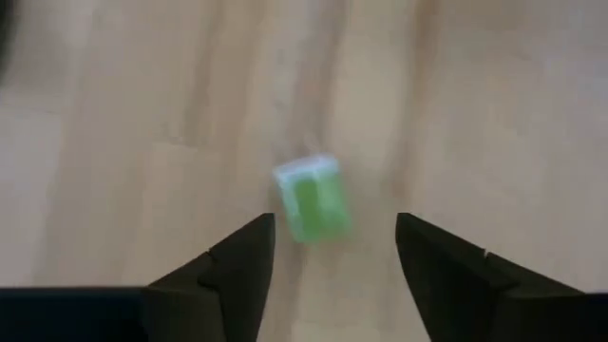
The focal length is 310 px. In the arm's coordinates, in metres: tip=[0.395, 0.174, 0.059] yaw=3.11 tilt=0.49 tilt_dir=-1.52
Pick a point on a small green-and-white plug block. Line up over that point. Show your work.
Small green-and-white plug block: pixel (312, 198)
Going straight down, the gripper lands at: (331, 222)
Offset right in the picture ≈ -0.009 m
Offset up in the picture ≈ 0.011 m
Picture right, in the arm's axes = (cos(yaw), sin(yaw)) = (cos(3.11), sin(3.11)) = (-1.000, 0.032)
Picture up, in the arm's axes = (-sin(yaw), cos(yaw)) = (-0.032, -1.000)
Move = offset right × picture right + offset up × picture up = -0.009 × (-1.000, 0.032) + 0.011 × (-0.032, -1.000) = (0.009, -0.011) m
Goal = tip + move = (0.395, 0.174) + (0.009, -0.011) = (0.404, 0.163) m
Length of the move = √(0.009² + (-0.011)²) = 0.014 m
Lined up before the move (within 0.02 m)? 0.014 < 0.02, so yes
